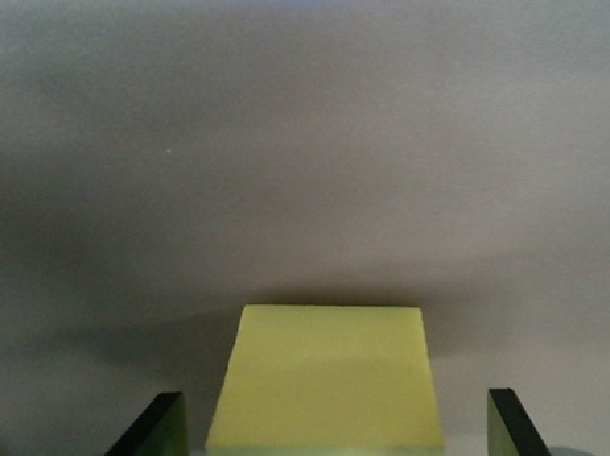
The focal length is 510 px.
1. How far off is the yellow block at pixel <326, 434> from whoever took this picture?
About 0.127 metres
